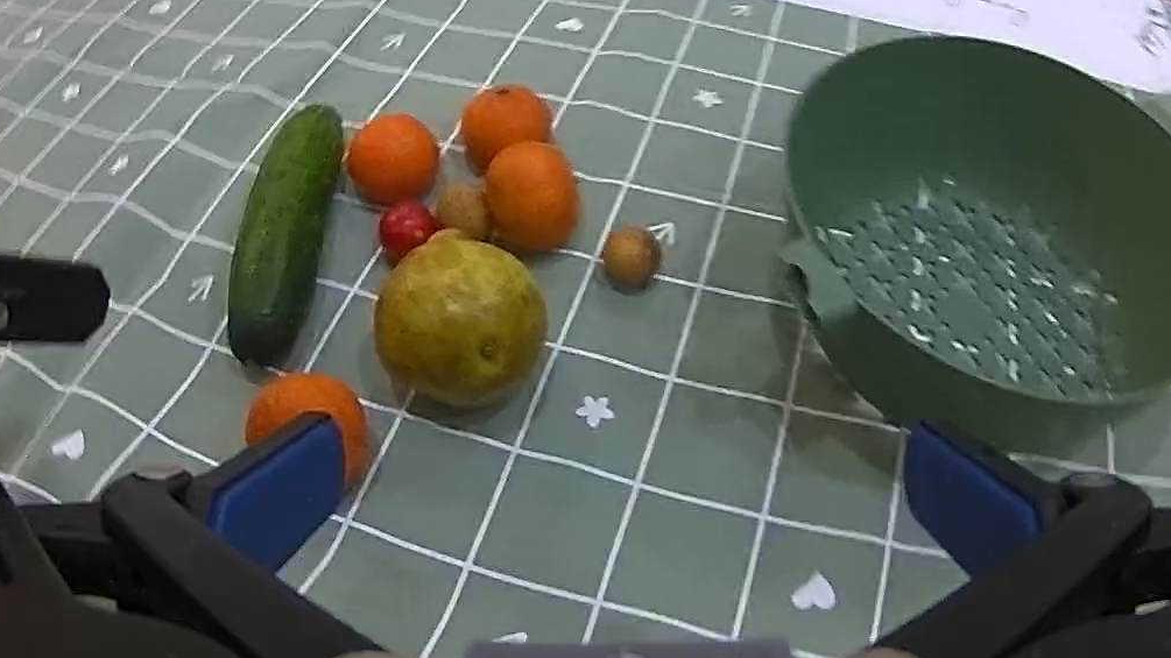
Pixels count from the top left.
Which way should the gripper drift, left or right, to bump into the green colander bowl at (1013, 257)?
right
Moving sideways at a steady speed, the green colander bowl at (1013, 257) would exit the picture slowest by heading which way, right or left?
left
